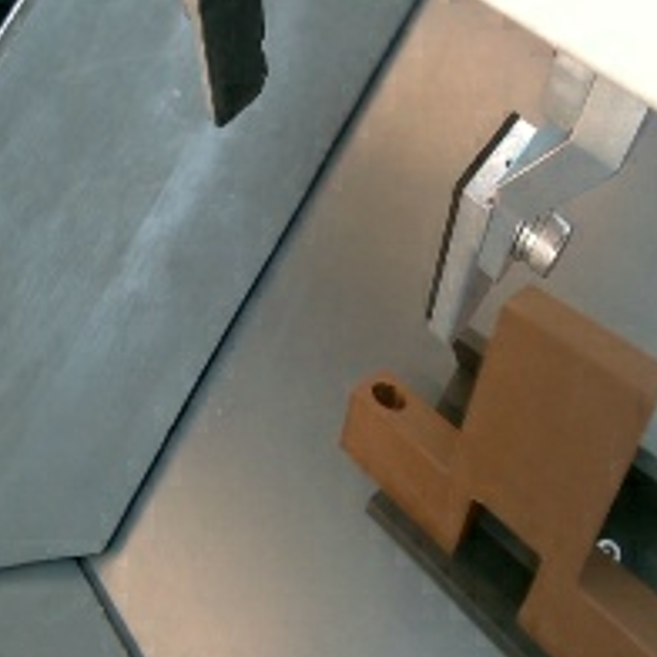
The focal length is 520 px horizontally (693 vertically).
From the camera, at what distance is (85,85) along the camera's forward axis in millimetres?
337

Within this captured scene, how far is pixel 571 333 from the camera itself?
0.691ft

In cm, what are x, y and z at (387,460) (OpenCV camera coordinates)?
(3.0, 5.1, 27.3)

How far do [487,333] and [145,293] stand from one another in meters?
0.225

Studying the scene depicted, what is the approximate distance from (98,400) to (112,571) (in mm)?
89

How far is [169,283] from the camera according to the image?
1.178 feet

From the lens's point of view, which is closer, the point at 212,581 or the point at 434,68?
the point at 212,581

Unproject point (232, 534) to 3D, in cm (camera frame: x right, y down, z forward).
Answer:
(-6.1, 9.8, 33.4)

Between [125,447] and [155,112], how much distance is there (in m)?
0.175

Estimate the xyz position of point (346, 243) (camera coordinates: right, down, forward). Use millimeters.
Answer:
(13, -45, 364)

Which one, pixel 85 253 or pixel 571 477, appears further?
pixel 85 253

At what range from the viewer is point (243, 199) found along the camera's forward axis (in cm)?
36.9

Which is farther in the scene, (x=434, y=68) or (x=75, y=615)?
(x=434, y=68)

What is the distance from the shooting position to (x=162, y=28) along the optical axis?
34.8 centimetres

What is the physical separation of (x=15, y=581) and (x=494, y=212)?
37.1 centimetres

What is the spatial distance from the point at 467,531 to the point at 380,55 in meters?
0.263

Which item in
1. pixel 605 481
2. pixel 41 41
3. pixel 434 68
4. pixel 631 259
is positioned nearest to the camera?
pixel 605 481

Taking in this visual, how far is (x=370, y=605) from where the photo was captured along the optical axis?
0.294 meters

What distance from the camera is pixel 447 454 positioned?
0.260 meters

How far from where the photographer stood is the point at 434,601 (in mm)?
284

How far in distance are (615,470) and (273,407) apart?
8.11 inches

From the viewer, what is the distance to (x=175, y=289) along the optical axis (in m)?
0.360

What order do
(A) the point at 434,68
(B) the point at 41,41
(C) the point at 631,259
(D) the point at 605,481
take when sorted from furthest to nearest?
1. (A) the point at 434,68
2. (B) the point at 41,41
3. (C) the point at 631,259
4. (D) the point at 605,481
